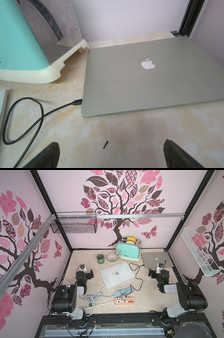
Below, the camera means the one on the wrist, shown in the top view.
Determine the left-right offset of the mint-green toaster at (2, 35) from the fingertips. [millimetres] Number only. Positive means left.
192
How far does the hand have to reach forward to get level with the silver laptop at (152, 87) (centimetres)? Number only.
14.8
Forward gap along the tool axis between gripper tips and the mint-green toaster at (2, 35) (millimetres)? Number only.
141
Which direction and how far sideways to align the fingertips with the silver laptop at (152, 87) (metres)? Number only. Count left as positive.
-0.087
